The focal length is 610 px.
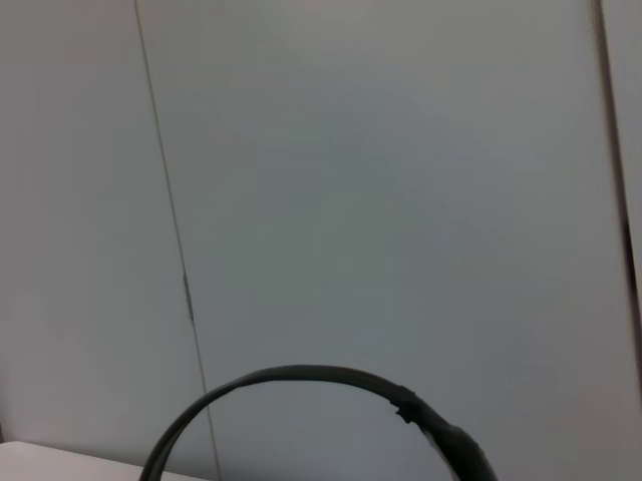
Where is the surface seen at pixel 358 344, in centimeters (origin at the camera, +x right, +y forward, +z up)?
(2.4, 47.2, -8.0)

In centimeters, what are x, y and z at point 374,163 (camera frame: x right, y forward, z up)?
(3.4, 43.4, 5.6)

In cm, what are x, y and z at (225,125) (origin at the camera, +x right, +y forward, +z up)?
(-8.5, 50.6, 9.7)

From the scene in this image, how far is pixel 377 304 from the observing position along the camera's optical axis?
455 millimetres

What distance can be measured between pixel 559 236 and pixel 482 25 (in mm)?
138

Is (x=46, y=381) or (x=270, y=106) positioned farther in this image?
(x=46, y=381)

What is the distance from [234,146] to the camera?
1.654ft

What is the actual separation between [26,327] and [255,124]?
424mm

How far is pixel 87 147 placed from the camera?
60.5 centimetres

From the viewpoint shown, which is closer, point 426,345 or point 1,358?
point 426,345

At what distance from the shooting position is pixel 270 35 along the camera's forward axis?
46.4 centimetres

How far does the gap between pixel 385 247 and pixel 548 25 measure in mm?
178

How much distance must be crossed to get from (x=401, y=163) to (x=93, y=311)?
39.6cm

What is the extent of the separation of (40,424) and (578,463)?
62.4 centimetres

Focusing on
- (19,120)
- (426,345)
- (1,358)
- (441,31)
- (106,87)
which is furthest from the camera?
(1,358)

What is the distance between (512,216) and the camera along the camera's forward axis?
15.23 inches

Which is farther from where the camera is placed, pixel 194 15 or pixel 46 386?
pixel 46 386

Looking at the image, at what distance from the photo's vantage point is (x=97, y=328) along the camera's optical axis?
65.1 cm

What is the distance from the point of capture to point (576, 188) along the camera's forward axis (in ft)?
1.188

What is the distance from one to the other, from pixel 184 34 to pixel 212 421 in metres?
0.352

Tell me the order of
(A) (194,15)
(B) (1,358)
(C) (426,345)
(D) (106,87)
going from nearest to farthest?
(C) (426,345)
(A) (194,15)
(D) (106,87)
(B) (1,358)

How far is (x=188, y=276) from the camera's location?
1.852 ft

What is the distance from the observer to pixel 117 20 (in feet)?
1.809
